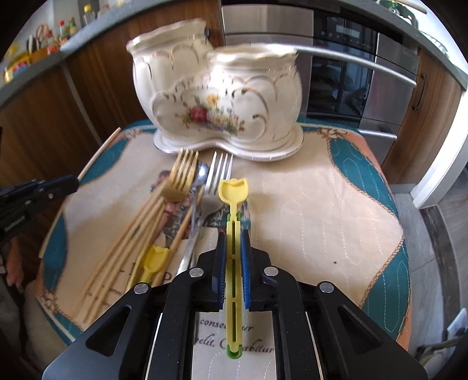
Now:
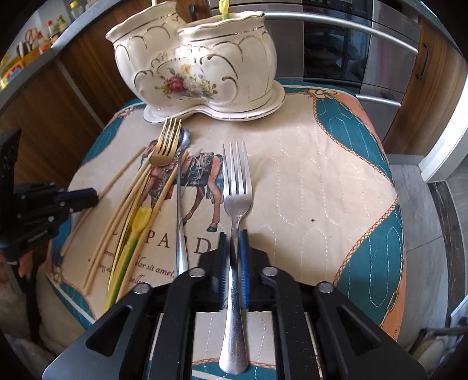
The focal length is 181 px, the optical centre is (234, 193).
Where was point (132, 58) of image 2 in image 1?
[154, 78]
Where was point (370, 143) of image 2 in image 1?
[380, 184]
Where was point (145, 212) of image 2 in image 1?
[160, 253]
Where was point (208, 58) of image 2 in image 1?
[242, 92]
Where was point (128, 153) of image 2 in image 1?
[135, 181]
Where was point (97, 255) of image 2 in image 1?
[100, 291]
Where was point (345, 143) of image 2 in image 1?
[358, 185]
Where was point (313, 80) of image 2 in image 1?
[317, 115]
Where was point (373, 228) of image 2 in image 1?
[386, 264]
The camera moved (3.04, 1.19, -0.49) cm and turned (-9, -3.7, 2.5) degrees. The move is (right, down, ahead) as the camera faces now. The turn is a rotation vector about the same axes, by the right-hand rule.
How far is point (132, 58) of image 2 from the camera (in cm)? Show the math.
Same point in image 1: (154, 78)
Lens distortion: too large to triangulate
Estimated depth ≈ 11.5 cm
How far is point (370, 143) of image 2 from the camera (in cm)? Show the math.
Same point in image 1: (380, 184)
Lens distortion: too large to triangulate
Estimated depth ≈ 14.7 cm
